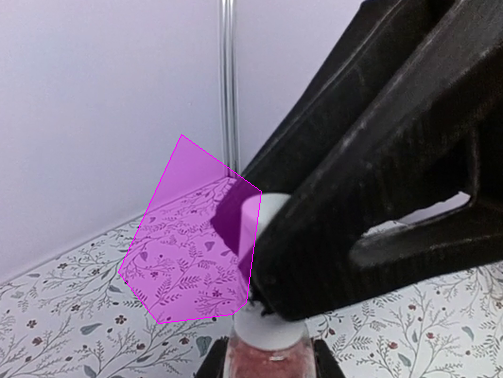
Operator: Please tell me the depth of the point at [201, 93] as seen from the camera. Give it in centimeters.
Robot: 77.5 centimeters.
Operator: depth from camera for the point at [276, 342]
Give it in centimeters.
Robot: 6.7 centimeters.
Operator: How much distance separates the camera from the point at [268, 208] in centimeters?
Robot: 6.0 centimeters.
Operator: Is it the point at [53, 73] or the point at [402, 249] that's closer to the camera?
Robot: The point at [402, 249].
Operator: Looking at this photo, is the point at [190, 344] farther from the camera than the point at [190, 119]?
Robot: No.
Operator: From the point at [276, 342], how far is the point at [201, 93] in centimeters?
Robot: 77.0 centimeters.
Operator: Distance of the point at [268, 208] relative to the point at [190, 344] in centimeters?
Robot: 35.9 centimeters.
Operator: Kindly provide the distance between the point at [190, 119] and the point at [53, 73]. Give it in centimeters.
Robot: 35.8 centimeters.
